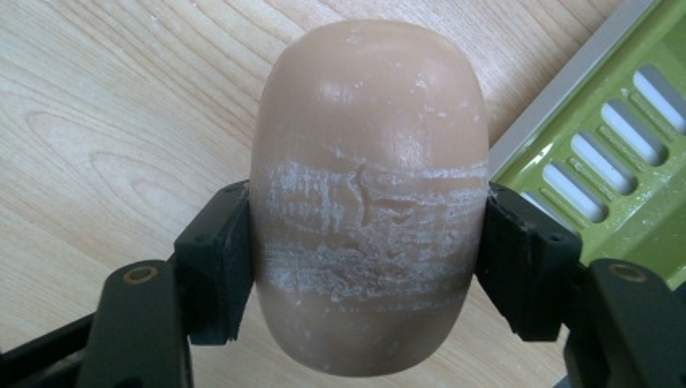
- the tan soap bar at x=368, y=194 observed depth: 0.065 metres.
- farther-by the green soap dish at x=623, y=152 vs the surface at x=411, y=348: 0.080 metres.
- the surface at x=23, y=107 distance to camera: 0.152 metres.
- the surface at x=131, y=206 distance to camera: 0.166 metres.
- camera proximity the surface at x=382, y=54 vs the surface at x=576, y=138: The surface at x=382, y=54.
- range to the surface at x=73, y=173: 0.161 metres.
- the surface at x=332, y=222 distance from viewpoint: 0.067 metres.
